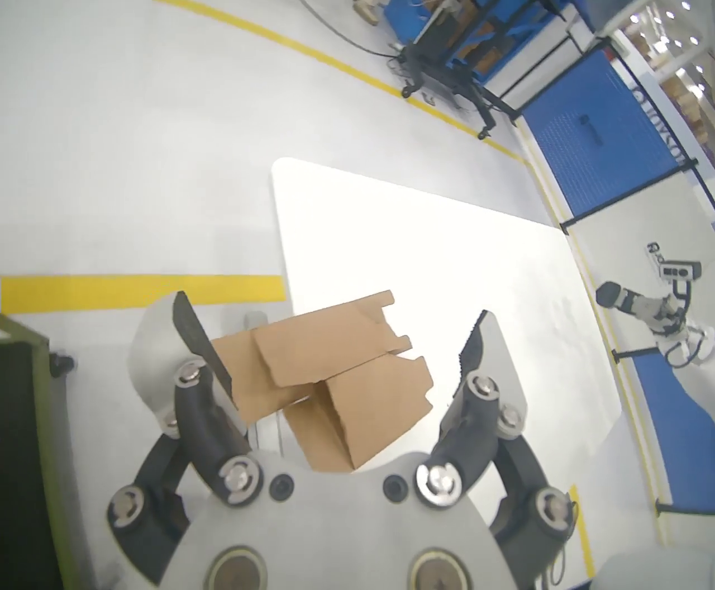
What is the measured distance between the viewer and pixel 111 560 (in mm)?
532

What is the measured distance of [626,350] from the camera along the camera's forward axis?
242.6cm

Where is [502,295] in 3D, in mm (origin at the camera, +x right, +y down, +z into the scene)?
(322, -8, 528)

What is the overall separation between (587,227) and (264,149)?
3287mm

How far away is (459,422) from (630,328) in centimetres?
358.4

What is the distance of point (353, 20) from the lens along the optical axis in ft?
6.447

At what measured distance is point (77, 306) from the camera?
0.653 m

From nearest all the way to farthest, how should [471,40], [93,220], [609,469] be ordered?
1. [93,220]
2. [609,469]
3. [471,40]

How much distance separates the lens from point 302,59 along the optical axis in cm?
146.4

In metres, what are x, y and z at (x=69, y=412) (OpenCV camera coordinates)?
(-0.646, 0.266, 0.585)

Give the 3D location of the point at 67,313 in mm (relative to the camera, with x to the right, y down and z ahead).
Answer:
(-699, 34, 639)

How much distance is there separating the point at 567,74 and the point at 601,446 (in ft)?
12.074

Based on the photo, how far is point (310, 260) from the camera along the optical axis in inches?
12.23

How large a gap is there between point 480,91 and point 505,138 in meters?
0.670

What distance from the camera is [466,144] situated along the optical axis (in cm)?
218.8

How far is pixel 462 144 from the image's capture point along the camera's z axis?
84.83 inches

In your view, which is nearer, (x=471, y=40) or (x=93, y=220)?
(x=93, y=220)

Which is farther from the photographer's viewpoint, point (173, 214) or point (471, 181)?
point (471, 181)

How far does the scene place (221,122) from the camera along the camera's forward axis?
3.460 ft

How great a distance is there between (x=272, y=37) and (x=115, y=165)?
4.080 ft

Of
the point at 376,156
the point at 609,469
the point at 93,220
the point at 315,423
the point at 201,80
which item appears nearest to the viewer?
the point at 315,423

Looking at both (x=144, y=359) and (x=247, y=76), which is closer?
(x=144, y=359)

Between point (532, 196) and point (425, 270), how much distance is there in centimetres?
301.1
